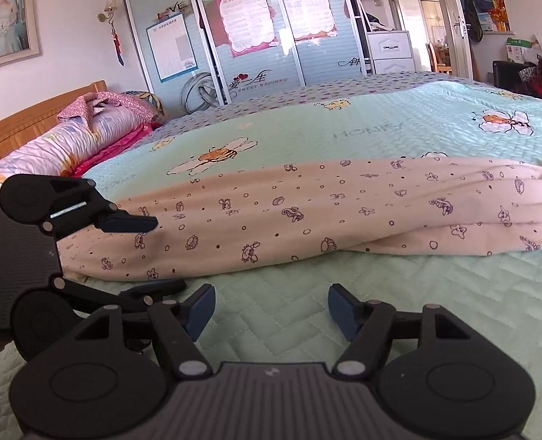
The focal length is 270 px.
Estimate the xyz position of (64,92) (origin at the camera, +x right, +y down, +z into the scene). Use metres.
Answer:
(-1.366, -0.854, 1.230)

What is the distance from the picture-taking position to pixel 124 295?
15.3cm

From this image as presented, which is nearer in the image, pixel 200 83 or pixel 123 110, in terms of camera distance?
pixel 123 110

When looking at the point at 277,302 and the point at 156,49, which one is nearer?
the point at 277,302

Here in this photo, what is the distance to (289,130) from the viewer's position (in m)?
0.507

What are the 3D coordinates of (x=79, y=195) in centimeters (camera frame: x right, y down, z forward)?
(-14.6, -2.0, 16.6)

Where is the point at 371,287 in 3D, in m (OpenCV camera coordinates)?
(0.057, 0.038, 0.141)

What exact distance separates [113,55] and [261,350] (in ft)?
8.104

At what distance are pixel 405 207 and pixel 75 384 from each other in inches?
7.90

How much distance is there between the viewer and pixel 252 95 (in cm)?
215.5

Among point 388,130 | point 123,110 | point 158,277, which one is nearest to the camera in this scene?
point 158,277

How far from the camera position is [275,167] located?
297mm

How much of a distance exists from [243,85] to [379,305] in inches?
93.39

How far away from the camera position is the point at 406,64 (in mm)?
1746

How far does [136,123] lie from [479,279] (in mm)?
1560

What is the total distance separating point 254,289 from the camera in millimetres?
167

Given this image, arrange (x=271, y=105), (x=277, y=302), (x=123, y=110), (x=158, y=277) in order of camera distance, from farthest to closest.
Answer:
(x=123, y=110) → (x=271, y=105) → (x=158, y=277) → (x=277, y=302)

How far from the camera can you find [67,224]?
14.1 centimetres

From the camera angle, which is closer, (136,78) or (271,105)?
(271,105)

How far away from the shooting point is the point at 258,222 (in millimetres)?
202

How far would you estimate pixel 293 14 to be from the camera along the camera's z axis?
5.643ft

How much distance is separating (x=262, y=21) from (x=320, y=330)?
2377mm

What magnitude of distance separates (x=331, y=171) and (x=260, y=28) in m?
2.193
